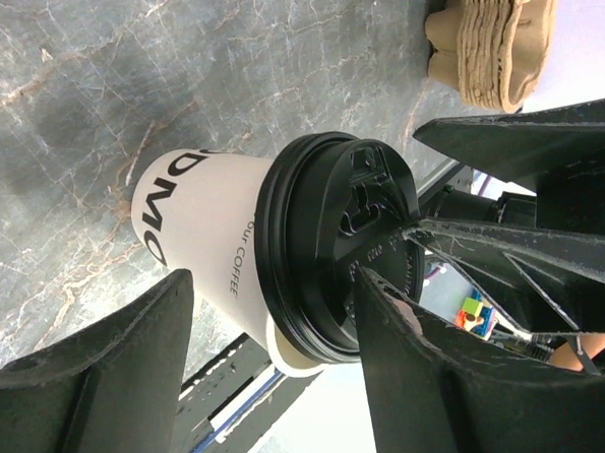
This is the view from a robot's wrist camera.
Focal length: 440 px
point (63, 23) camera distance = 16.9 centimetres
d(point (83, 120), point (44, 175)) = 2.9 centimetres
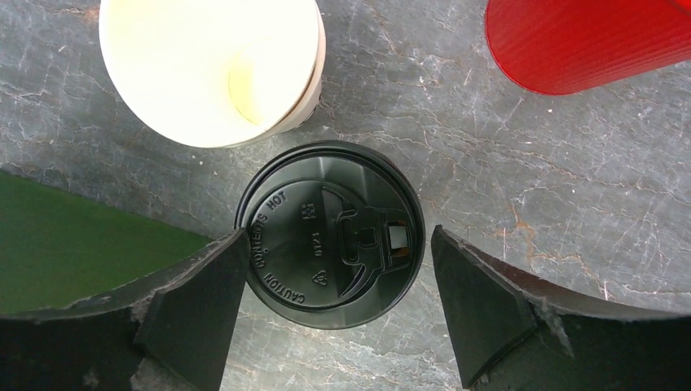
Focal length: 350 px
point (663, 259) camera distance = 26.7 centimetres
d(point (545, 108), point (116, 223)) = 33.1 centimetres
